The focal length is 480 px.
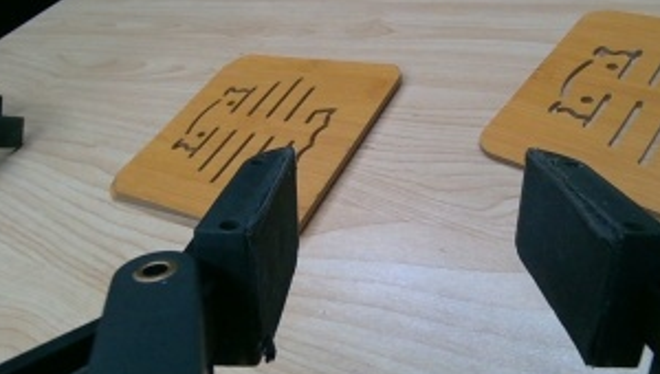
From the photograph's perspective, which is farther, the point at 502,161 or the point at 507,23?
the point at 507,23

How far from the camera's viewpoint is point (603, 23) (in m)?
0.271

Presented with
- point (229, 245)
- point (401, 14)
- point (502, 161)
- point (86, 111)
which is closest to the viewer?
point (229, 245)

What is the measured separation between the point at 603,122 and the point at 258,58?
238 millimetres

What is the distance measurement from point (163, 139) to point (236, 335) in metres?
0.258

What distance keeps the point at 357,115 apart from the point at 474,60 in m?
0.084

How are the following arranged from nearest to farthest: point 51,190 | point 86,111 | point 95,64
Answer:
point 51,190 < point 86,111 < point 95,64

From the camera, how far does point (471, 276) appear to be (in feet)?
0.628

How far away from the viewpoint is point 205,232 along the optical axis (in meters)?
0.075

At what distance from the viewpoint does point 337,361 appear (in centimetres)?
18.5

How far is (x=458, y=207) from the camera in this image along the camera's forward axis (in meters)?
0.216

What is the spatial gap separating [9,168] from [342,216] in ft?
0.897

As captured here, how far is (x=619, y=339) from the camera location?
2.92 inches

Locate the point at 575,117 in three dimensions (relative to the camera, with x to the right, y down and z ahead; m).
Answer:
(0.122, -0.035, 0.227)

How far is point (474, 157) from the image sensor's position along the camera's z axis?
0.235 meters

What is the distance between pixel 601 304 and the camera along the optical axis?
2.87 inches

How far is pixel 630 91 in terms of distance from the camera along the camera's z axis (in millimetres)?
227

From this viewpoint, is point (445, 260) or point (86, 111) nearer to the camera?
point (445, 260)

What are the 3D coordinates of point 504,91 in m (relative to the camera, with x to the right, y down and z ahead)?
(0.099, -0.054, 0.262)

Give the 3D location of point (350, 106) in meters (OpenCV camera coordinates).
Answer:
(0.013, -0.047, 0.281)

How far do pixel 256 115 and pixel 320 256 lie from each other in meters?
0.118

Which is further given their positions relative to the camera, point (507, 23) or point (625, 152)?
point (507, 23)

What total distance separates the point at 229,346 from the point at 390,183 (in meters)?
0.168
